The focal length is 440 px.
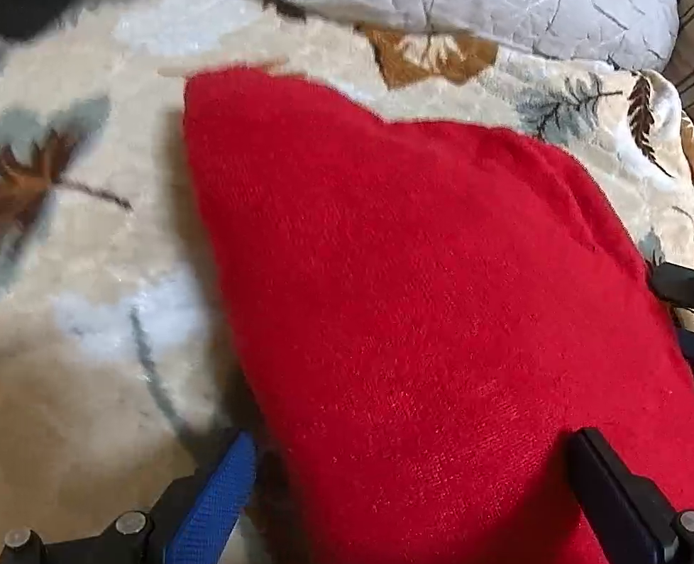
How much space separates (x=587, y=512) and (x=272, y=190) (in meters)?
0.128

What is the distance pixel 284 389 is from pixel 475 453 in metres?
0.051

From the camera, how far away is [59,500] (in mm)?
106

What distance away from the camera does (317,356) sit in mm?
109

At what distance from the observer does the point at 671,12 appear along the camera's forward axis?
0.396 m

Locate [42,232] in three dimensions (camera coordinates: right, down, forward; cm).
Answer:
(-13.1, -2.3, 15.2)

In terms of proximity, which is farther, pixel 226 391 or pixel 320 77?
pixel 320 77

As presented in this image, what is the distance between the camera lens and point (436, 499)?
0.292 ft

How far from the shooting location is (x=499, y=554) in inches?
3.26

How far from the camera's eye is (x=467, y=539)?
0.084 meters

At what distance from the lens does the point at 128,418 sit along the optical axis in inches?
5.05

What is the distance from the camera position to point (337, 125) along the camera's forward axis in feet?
0.514

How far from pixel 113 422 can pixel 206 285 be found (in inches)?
2.45

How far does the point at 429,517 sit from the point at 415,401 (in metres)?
0.028

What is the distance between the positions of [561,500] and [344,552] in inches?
2.22

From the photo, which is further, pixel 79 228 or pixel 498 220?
pixel 79 228

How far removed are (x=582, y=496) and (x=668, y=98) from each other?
0.510 metres

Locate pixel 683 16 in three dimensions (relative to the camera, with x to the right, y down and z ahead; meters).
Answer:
(0.466, -0.411, 0.404)

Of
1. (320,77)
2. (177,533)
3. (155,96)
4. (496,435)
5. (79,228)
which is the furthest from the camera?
(320,77)

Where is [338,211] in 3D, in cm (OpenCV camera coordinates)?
(-0.3, -2.1, 12.9)

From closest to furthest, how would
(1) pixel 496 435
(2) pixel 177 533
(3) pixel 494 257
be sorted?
(2) pixel 177 533, (1) pixel 496 435, (3) pixel 494 257

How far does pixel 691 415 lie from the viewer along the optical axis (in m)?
0.125
